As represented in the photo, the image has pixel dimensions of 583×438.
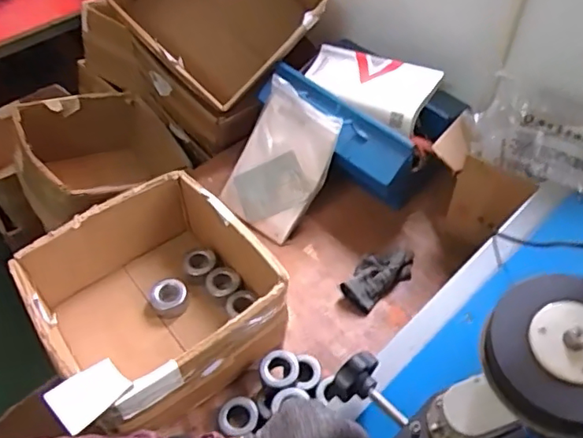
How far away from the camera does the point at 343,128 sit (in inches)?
40.31

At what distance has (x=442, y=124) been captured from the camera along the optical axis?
1.04 meters

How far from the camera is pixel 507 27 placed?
0.96 meters

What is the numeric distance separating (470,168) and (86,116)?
948 millimetres

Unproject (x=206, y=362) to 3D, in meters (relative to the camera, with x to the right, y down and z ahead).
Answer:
(-0.121, 0.205, 0.785)

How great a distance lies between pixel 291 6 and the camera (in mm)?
1288

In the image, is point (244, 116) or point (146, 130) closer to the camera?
point (244, 116)

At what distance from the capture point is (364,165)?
103.1 centimetres

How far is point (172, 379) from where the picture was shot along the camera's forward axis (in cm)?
74.7

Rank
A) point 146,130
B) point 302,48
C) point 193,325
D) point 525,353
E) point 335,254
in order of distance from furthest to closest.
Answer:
1. point 146,130
2. point 302,48
3. point 335,254
4. point 193,325
5. point 525,353

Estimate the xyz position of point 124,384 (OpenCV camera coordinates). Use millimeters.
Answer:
(-221, 219, 732)

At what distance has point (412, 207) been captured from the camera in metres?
1.14

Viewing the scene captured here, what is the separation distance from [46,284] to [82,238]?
0.10m

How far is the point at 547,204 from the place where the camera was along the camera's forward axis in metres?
0.82

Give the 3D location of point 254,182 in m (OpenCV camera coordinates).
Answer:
(-0.073, -0.073, 1.101)

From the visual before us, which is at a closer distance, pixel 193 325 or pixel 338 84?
pixel 193 325

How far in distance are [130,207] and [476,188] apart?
610 millimetres

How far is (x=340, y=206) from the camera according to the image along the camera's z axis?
3.694ft

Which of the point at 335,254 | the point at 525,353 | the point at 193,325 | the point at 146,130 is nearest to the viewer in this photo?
the point at 525,353

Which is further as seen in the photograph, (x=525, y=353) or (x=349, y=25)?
(x=349, y=25)

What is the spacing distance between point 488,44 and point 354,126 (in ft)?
0.93

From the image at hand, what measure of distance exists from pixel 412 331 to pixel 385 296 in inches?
10.90

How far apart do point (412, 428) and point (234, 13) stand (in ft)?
3.46
